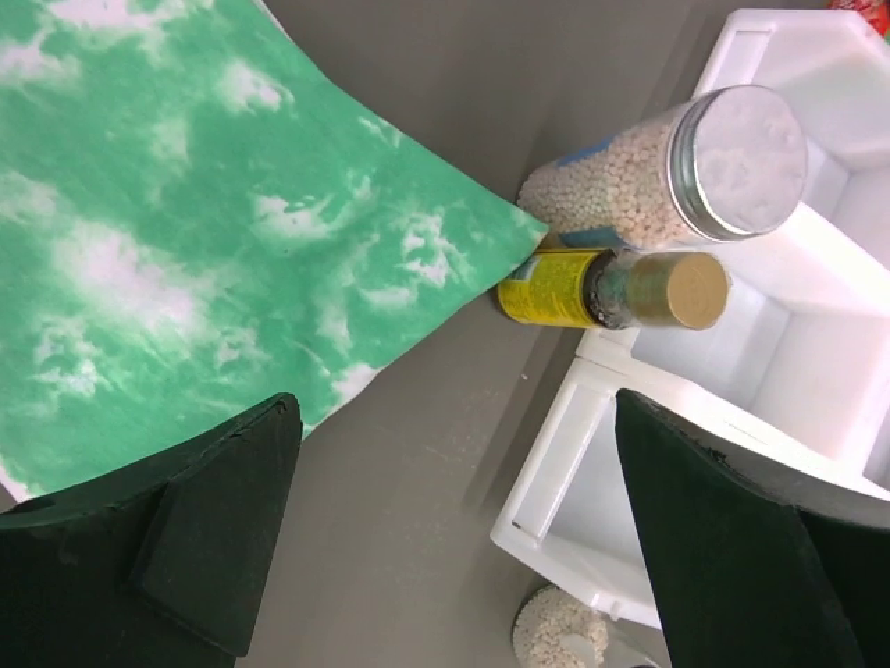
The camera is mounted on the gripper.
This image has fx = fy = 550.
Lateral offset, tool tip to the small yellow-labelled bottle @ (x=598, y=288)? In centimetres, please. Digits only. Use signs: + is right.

6.0

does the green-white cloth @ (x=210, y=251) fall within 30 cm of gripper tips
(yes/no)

Yes.

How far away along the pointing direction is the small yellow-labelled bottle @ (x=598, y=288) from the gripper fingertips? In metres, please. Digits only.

0.082

